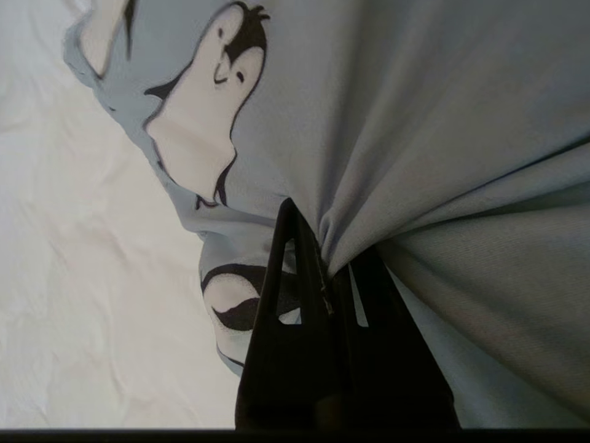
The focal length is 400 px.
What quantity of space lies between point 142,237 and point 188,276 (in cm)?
9.7

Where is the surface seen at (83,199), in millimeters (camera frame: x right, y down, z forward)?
(-324, -34, 596)

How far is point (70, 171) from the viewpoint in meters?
0.612

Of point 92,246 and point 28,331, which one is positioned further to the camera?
point 28,331

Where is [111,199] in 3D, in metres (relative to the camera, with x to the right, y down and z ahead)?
(-0.260, -0.032, 0.552)

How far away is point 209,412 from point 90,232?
322mm

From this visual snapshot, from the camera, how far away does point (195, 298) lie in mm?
473

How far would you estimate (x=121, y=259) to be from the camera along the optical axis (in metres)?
0.554

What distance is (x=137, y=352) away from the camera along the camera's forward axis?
0.557 meters

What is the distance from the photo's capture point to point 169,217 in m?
0.484

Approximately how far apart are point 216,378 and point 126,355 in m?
0.189

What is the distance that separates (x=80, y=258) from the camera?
62.4 cm

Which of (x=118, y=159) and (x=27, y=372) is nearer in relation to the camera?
(x=118, y=159)

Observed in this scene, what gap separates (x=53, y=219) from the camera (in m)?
0.662

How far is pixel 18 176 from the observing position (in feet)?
2.359

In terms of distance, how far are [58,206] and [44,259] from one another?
12.0 cm

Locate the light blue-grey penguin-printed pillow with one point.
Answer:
[448, 154]

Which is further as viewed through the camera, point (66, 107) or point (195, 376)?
point (66, 107)
